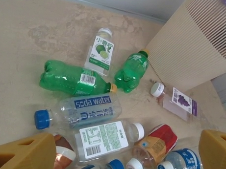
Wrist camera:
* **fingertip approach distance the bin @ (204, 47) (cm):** 37.6
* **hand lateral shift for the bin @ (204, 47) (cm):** 19.4 right
